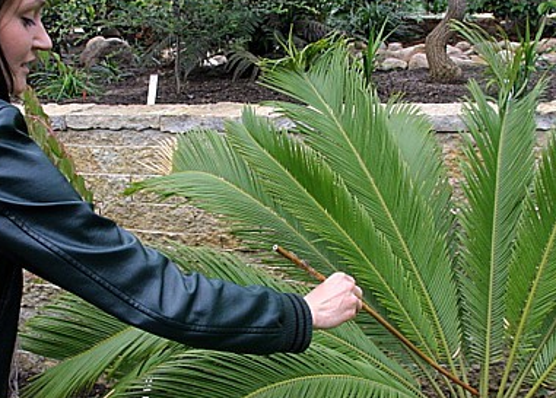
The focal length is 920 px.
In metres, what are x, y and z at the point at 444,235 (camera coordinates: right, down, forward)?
(0.51, 0.11, 2.85)

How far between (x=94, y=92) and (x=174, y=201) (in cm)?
126

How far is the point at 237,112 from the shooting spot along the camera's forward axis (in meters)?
3.97

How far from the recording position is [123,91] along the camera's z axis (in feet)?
17.1

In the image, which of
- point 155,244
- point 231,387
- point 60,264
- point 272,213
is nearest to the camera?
point 60,264

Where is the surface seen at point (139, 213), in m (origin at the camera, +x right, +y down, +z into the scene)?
(-0.62, 0.07, 4.11)

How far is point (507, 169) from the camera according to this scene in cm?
277

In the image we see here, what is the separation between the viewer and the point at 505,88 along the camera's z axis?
2.81m

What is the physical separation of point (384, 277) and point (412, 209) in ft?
0.82

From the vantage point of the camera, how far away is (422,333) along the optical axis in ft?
8.72

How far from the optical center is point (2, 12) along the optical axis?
1477 millimetres

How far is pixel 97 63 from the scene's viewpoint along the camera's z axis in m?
5.79

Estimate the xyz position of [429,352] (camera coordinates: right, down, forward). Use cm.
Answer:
(44, 45, 269)

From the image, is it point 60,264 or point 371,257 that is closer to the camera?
point 60,264

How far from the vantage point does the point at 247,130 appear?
113 inches

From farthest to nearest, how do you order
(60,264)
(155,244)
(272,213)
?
(155,244) > (272,213) > (60,264)

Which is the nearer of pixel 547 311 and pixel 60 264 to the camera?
pixel 60 264

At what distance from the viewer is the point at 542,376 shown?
259 cm

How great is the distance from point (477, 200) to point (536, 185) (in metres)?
0.18

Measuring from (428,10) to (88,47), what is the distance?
11.8 ft

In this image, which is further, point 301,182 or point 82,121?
point 82,121

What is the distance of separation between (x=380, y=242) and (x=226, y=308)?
1191 millimetres

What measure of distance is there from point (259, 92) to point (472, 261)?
2488 millimetres
